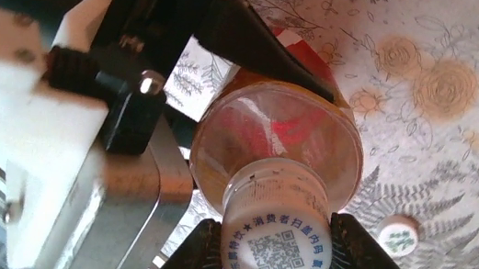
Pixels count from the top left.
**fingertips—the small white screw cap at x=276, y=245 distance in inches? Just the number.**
0.3

